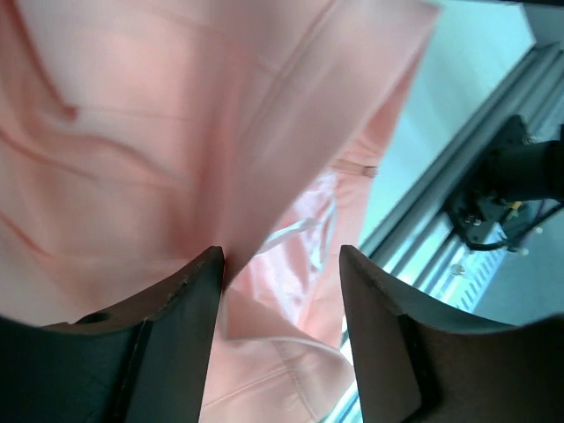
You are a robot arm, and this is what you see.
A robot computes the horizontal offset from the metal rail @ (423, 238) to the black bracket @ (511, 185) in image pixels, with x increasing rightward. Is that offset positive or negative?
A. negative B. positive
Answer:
B
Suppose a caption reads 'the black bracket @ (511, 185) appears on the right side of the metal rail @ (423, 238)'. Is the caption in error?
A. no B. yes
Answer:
A
